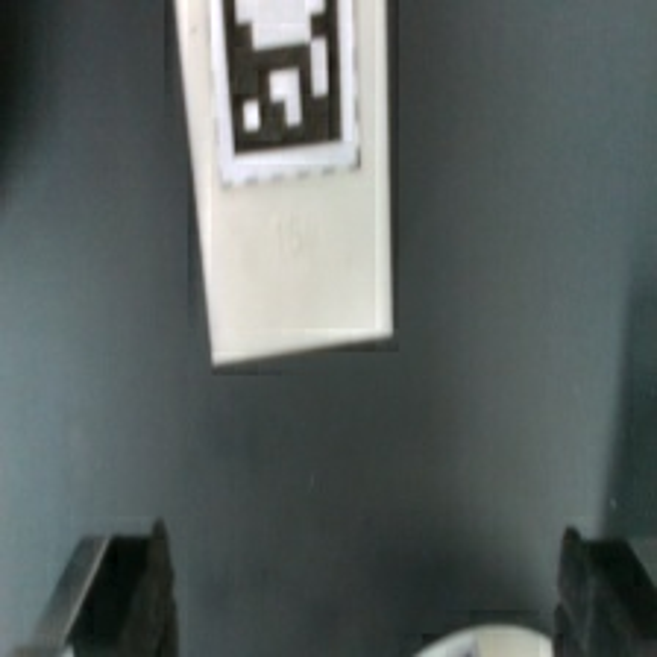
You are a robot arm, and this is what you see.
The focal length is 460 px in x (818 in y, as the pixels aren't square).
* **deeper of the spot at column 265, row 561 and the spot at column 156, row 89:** the spot at column 265, row 561
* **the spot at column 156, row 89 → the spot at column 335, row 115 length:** 5.3 centimetres
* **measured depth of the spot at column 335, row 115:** 8.3 centimetres
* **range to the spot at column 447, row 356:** 12.9 centimetres
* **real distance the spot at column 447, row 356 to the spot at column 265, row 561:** 6.4 centimetres
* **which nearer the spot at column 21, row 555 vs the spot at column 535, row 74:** the spot at column 535, row 74
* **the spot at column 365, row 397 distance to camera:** 13.1 centimetres
